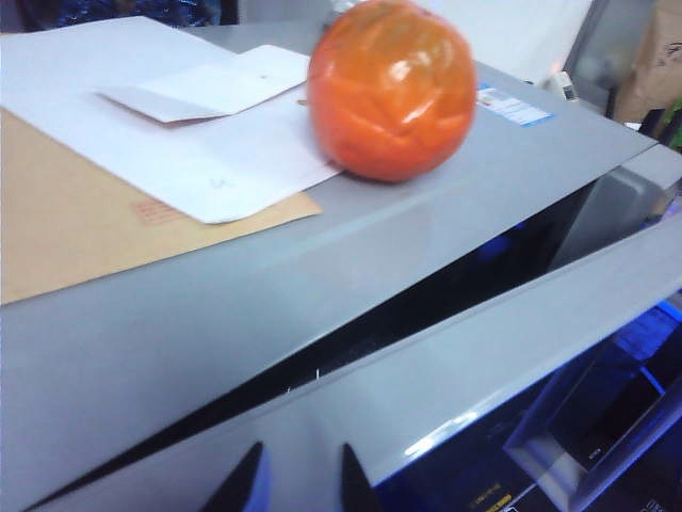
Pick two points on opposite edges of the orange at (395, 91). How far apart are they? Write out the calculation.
Real size ≈ 7.1 cm
Edge pixels: (307, 91), (476, 91)
Apparent size = 476 - 307 = 169 px
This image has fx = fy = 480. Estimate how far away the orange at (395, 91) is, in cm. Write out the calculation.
Distance from the camera = focal length · real size / apparent size = 480 · 7.1 / 169 = 20.2 cm
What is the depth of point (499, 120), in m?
0.318
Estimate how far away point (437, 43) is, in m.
0.188
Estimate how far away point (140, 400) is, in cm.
12.5
